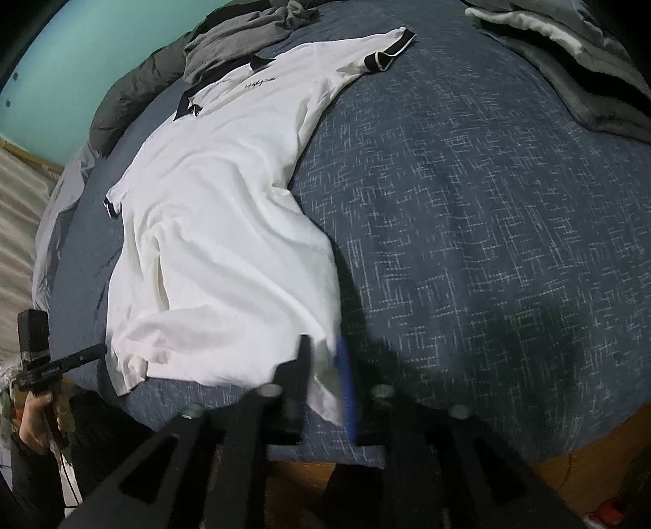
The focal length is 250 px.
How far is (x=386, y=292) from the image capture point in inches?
6.04

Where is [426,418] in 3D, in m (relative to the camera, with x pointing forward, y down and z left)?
(0.065, 0.043, -0.032)

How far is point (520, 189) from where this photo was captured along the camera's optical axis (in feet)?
0.43

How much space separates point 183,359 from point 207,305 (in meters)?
0.06

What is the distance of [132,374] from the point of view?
0.762ft

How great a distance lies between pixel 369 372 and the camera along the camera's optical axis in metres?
0.09

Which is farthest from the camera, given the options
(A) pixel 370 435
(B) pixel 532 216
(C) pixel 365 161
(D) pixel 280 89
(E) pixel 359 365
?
(D) pixel 280 89

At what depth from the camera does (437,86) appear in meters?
0.19

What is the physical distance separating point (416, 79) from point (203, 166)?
0.982 feet

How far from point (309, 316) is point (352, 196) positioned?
0.10 m

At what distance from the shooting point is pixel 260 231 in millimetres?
200

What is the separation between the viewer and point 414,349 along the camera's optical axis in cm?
13.5

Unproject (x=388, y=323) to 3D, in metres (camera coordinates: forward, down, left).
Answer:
(0.147, 0.026, -0.039)

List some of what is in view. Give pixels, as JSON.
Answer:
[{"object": "grey garment", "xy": [243, 36]}]

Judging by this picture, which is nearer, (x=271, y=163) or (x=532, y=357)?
(x=532, y=357)

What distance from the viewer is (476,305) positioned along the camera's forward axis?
0.13 meters

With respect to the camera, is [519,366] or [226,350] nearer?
[519,366]

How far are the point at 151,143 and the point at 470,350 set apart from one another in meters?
0.70
